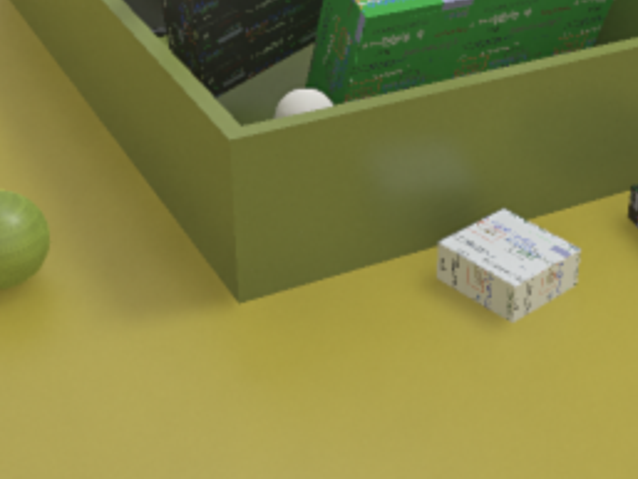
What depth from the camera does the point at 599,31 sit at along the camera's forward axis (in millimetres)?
1021

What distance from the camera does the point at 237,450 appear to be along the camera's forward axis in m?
0.720

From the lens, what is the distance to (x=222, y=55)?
1012mm

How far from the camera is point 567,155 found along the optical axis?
35.53 inches

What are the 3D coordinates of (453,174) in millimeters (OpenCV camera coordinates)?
(91, -44, 863)

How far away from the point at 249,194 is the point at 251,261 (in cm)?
4.9

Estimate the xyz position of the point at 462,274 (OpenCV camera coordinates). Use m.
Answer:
(0.094, 0.023, 0.833)

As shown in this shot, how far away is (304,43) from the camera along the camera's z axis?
1.082 meters

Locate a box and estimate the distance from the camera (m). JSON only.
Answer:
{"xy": [507, 264], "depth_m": 0.816}

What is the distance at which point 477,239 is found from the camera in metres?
0.842

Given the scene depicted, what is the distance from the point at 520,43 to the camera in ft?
3.242

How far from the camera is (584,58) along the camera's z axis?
866 mm
